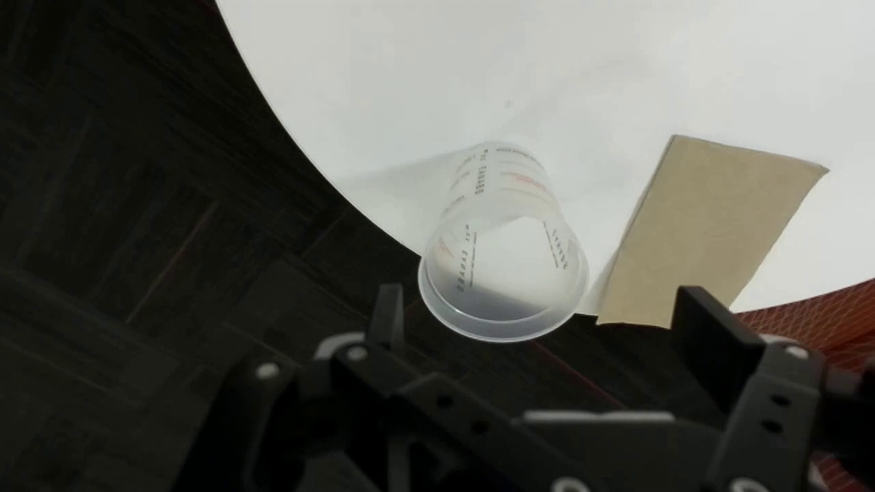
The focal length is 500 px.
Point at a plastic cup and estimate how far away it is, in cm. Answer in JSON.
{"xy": [502, 265], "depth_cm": 33.9}
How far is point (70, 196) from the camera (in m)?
1.323
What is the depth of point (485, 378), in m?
1.633
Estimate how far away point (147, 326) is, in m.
1.618
